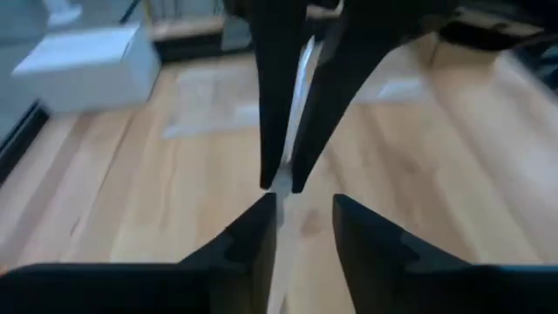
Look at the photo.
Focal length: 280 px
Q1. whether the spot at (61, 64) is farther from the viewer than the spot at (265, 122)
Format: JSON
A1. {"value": true}

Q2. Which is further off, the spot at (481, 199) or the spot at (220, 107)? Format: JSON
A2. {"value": "spot at (220, 107)"}

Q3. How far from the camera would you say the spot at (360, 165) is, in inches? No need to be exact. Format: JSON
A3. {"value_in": 13}

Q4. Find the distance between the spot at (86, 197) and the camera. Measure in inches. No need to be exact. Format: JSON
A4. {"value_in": 13}

